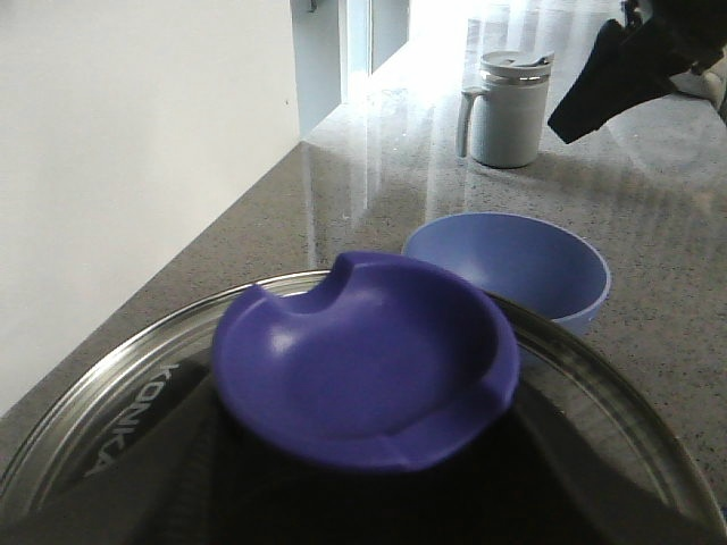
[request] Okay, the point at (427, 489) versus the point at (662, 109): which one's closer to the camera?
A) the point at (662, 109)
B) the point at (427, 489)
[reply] B) the point at (427, 489)
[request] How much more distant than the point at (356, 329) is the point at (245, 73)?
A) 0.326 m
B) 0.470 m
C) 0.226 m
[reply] B) 0.470 m
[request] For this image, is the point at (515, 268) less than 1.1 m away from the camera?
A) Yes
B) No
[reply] A) Yes
